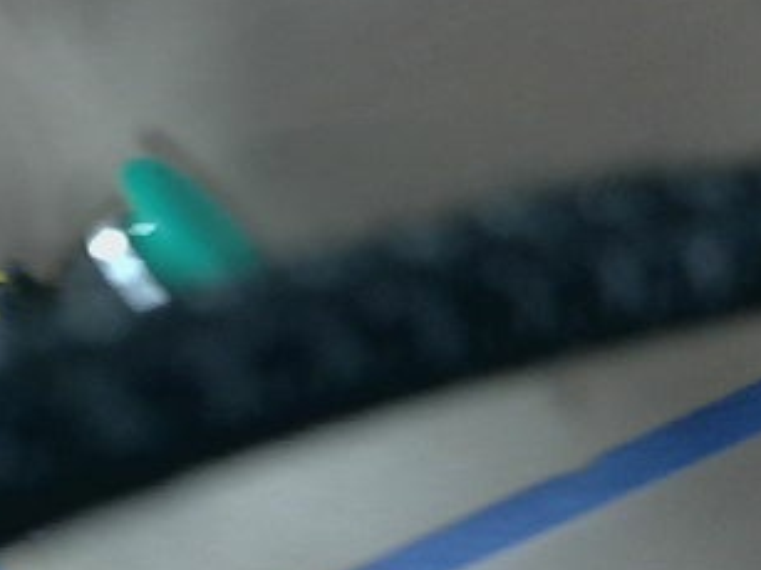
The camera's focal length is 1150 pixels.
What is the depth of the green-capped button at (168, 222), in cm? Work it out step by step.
True size ≈ 2.7 cm
Opposite edges: (121, 175), (227, 280)
Size in the image = √((227 − 121)² + (280 − 175)²) = 149 px
Distance = focal length × true size / size in the image = 1150 × 2.7 / 149 = 20.8 cm
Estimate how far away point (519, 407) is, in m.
0.206
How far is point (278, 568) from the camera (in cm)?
21.5
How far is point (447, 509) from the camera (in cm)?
21.1
